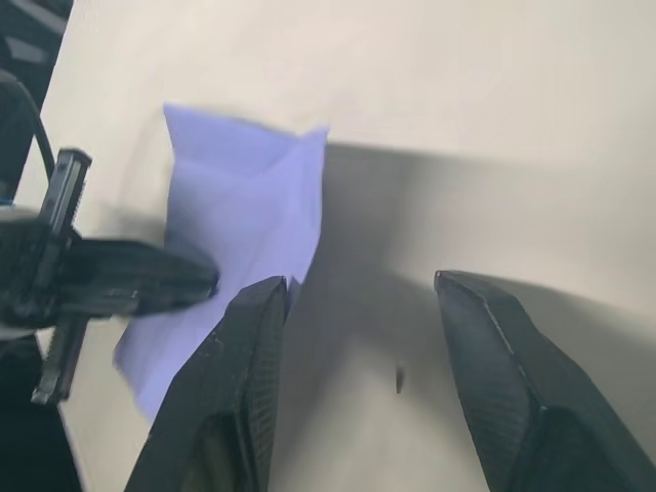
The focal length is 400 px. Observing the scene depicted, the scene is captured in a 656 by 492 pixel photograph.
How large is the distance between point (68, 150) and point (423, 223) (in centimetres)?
16.3

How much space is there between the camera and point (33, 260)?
0.537ft

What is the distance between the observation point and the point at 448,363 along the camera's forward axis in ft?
0.311

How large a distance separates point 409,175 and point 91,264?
14.0 cm

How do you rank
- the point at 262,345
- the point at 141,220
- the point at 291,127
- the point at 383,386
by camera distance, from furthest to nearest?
the point at 141,220, the point at 291,127, the point at 383,386, the point at 262,345

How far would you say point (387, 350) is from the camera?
0.344ft

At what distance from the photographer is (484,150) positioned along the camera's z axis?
3.99 inches

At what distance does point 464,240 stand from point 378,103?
55 mm

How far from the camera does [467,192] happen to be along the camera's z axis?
0.334 ft

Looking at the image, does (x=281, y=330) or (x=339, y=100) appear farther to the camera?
(x=339, y=100)

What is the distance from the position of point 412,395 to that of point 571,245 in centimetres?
5.0

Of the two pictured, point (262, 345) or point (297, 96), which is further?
point (297, 96)

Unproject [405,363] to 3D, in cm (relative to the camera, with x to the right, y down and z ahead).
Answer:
(1.9, 3.0, 10.1)

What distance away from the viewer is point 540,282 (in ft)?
0.290

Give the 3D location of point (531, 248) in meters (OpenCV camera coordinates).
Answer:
(0.046, 0.001, 0.091)

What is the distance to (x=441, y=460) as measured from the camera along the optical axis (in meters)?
0.090

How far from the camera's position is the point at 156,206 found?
231 mm

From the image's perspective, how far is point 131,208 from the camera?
253 mm

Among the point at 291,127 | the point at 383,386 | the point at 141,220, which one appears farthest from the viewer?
the point at 141,220

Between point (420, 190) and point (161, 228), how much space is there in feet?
0.532

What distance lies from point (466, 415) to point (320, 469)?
0.166 feet

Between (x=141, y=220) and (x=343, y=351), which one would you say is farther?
(x=141, y=220)

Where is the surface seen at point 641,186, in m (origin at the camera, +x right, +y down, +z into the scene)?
(0.063, -0.012, 0.080)
